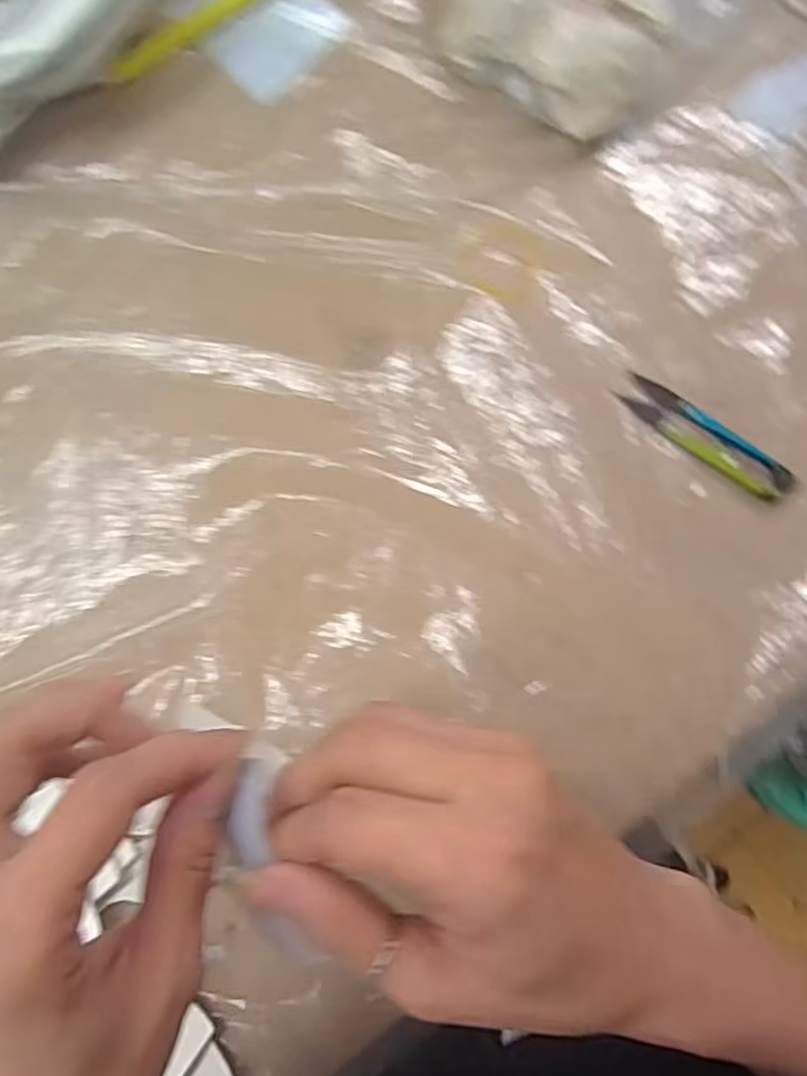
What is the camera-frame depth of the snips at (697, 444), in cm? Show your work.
Edges: (629, 379), (795, 490)
Actual span across the view: about 10.2 cm
Span in the image = sqrt((795 - 629)^2 + (490 - 379)^2) = 200 px
Focal length: about 710 px
Distance from the camera = focal length * actual span / span in the image = 710 * 10.2 / 200 = 36.2 cm
